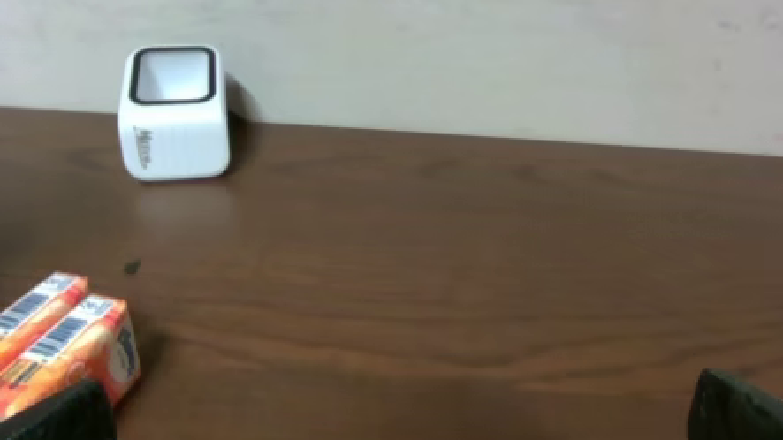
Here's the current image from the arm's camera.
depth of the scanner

About 47.6 cm

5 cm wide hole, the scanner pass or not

No

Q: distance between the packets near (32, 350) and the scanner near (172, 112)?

About 26.7 cm

